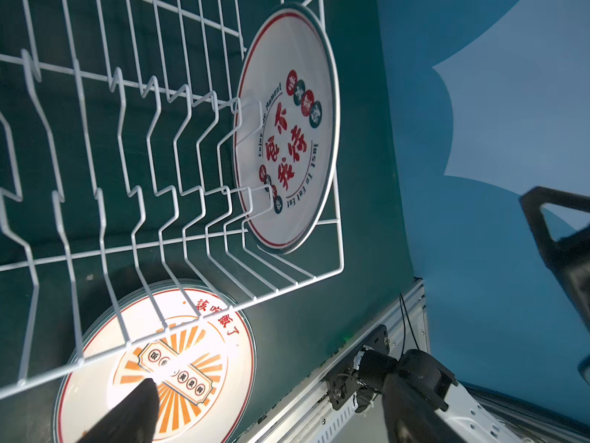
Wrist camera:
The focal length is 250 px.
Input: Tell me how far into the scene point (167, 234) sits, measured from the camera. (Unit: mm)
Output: Roughly 262 millimetres from the viewpoint.
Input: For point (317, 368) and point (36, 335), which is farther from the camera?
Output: Point (317, 368), I'd say.
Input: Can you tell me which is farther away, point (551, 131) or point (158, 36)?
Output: Point (551, 131) is deeper.
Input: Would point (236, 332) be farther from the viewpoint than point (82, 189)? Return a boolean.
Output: True
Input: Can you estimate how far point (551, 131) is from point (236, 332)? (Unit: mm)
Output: Straight line: 622 millimetres.
